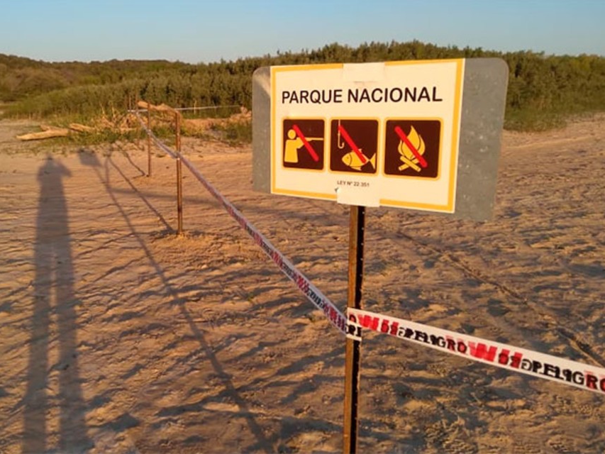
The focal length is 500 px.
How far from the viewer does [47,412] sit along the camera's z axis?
283cm

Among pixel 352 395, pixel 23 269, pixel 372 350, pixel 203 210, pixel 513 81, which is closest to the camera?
pixel 352 395

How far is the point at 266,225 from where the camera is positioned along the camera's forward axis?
22.7 ft

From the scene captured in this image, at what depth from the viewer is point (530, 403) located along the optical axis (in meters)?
3.00

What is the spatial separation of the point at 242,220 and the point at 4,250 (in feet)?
12.5

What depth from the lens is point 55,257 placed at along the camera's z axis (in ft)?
17.6

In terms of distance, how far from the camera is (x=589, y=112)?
25.2 metres

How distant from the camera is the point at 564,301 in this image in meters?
4.42

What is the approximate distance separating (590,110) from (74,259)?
28.1 m

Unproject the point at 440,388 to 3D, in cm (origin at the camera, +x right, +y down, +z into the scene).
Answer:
(86, 100, 311)

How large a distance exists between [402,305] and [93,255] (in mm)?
3398

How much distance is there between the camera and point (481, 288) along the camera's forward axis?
4.71 m

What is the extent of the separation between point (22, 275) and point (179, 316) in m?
1.92

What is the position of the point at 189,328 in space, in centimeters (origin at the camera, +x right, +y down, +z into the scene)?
(-87, 79, 386)

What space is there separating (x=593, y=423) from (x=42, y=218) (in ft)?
22.7

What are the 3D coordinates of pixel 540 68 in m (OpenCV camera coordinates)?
(14.88, -9.93, 31.57)

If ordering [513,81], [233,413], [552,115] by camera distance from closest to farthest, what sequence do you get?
[233,413]
[552,115]
[513,81]

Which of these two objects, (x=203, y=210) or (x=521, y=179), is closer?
(x=203, y=210)

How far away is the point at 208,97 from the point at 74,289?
21139 millimetres

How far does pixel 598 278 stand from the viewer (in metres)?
4.91

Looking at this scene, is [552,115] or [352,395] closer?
[352,395]

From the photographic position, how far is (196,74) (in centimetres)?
2709

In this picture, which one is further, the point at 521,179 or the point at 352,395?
the point at 521,179
